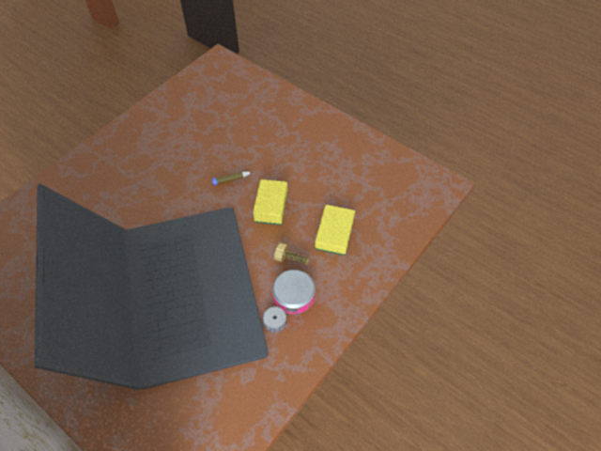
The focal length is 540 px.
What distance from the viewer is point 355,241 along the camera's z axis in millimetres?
1157

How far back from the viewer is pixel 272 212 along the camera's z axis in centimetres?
115.6

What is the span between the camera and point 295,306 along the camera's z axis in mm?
1037

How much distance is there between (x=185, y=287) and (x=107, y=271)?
6.05 inches

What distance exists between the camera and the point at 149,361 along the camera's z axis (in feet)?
3.282

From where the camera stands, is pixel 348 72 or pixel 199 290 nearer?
pixel 199 290

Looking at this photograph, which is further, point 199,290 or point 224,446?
point 199,290

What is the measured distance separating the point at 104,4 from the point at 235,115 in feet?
5.426

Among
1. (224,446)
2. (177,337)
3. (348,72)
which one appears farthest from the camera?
(348,72)

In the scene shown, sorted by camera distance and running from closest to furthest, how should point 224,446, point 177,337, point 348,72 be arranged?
point 224,446 < point 177,337 < point 348,72

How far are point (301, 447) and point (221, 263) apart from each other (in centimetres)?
75.6

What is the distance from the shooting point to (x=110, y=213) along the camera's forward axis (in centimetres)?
120.7

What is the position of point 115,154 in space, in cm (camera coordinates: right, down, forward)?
(-45.2, -17.3, 130.7)

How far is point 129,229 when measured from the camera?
1167 millimetres

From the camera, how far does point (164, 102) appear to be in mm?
1406

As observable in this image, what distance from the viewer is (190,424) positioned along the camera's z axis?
0.947 m

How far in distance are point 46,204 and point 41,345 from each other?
0.282 m

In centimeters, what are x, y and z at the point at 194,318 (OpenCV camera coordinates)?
(-20.7, 18.1, 104.7)

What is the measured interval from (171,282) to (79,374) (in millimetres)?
280

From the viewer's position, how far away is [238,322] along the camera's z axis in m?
1.042

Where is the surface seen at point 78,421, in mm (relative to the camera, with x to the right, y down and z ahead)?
(-395, 348, 952)

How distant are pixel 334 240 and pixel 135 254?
1.384ft
